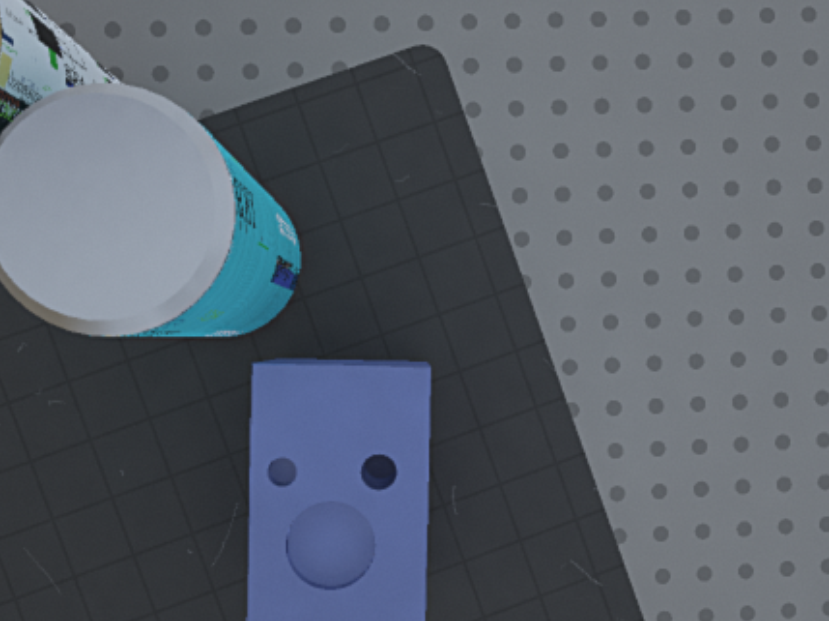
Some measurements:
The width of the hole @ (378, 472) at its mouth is 1.3 centimetres.
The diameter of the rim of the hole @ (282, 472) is 1.0 centimetres.
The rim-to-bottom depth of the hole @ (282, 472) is 0.6 centimetres.
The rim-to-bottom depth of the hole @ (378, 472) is 2.1 centimetres.
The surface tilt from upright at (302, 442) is 90 degrees.
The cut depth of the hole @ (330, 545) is 0.4 centimetres.
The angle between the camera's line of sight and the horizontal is 88 degrees.
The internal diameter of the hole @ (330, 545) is 3.2 centimetres.
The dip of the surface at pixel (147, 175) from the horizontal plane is 0 degrees.
